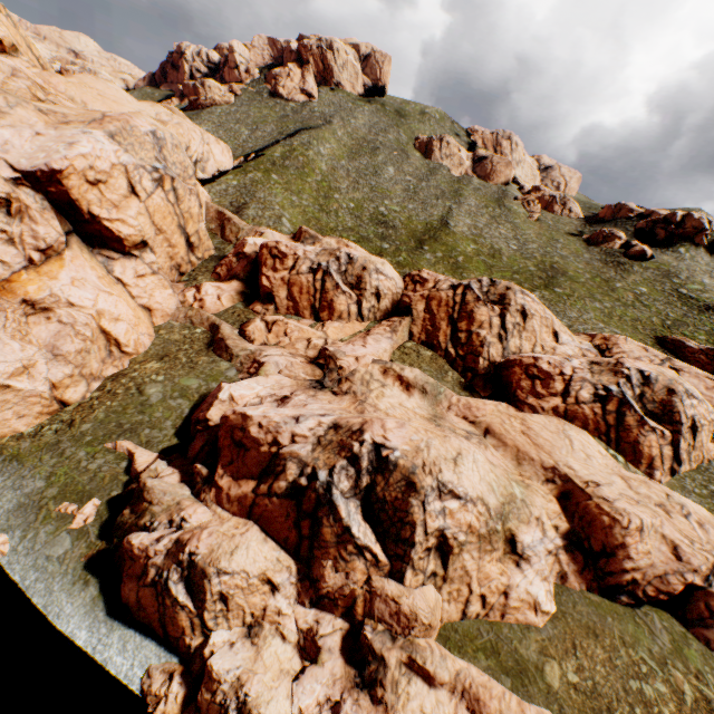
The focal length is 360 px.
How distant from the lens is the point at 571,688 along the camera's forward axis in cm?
1698

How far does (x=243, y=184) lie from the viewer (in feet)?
195

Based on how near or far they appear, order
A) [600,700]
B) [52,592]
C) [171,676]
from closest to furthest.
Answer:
[171,676]
[600,700]
[52,592]

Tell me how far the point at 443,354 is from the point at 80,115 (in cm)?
4544

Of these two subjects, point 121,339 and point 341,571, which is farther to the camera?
point 121,339

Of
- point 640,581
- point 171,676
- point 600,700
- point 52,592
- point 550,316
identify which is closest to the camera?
point 171,676

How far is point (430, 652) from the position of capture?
15898mm

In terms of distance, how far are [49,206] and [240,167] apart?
1614 inches

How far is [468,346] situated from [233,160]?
63013mm

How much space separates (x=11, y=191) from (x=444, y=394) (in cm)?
3892

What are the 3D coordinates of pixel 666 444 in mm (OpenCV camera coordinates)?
(24661, 6976, 28438)

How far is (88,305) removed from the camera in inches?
1183

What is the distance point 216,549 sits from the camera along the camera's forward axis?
17.2m

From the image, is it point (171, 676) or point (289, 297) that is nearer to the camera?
point (171, 676)

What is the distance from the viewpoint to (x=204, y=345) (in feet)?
114

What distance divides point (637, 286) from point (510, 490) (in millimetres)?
52715

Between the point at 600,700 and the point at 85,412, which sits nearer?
the point at 600,700

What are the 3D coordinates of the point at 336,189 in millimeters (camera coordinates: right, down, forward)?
(-3971, -32305, 68688)

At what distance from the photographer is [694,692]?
57.3 ft

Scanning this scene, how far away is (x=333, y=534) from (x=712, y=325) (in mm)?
59634

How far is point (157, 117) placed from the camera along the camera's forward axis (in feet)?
167

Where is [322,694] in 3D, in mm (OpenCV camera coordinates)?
(-1448, 14357, 15188)

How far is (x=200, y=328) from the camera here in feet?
121
